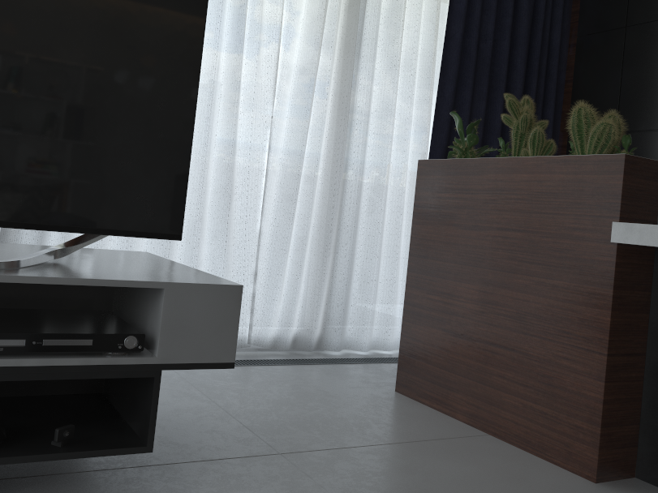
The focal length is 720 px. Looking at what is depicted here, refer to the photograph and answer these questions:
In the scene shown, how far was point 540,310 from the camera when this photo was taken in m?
2.32

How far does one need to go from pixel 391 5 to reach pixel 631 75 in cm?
139

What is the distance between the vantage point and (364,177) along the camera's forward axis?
3.74 meters

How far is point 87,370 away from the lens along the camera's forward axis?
5.25 ft

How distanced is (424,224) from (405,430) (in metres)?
0.85

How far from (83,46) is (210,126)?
1.53 meters

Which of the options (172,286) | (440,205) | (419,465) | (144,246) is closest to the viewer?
(172,286)

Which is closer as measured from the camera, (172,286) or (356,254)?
(172,286)

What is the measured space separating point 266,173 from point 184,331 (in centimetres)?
180

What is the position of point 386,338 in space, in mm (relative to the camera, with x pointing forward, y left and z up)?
(3832, -306, -485)

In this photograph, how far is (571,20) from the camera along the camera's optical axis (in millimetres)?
4251

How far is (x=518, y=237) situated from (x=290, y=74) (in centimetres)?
156

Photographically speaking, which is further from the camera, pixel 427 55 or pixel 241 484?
pixel 427 55

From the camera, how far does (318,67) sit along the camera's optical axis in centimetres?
355

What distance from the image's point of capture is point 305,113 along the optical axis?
11.3 ft

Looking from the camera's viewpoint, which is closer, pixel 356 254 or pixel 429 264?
pixel 429 264

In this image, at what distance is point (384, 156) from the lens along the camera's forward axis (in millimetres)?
3703

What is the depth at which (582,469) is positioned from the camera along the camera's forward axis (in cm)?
215

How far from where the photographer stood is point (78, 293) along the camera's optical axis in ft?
6.65

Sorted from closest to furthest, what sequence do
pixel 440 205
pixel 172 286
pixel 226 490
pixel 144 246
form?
pixel 172 286 → pixel 226 490 → pixel 440 205 → pixel 144 246

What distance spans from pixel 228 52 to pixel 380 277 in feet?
4.62

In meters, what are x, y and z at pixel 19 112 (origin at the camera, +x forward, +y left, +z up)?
(1.67, 0.72, 0.31)

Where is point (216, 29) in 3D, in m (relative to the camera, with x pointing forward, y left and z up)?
(3.23, 0.51, 0.99)
